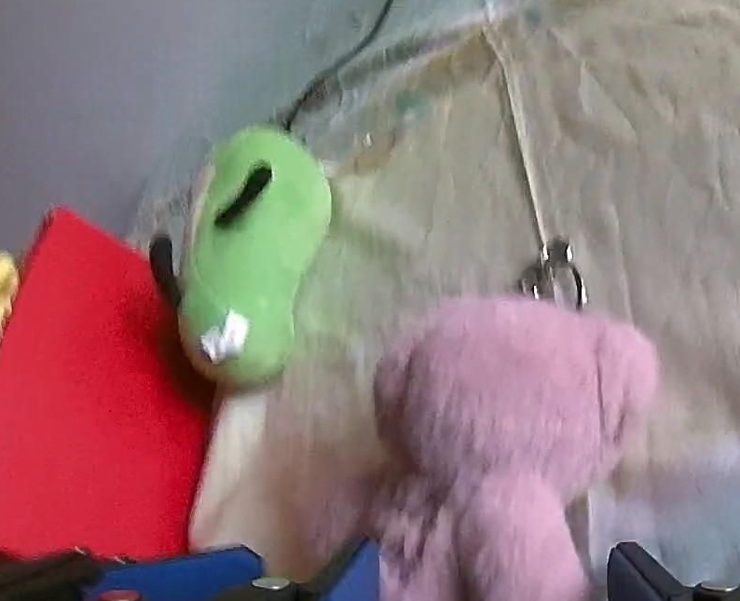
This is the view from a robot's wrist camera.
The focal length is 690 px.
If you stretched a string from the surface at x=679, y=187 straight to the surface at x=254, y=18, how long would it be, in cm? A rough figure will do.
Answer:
60 cm.
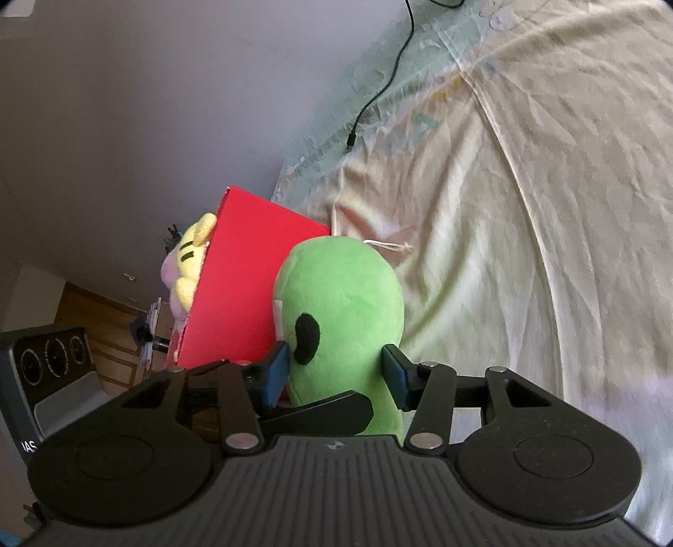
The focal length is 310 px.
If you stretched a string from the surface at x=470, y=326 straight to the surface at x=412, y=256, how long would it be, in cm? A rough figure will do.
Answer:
9 cm.
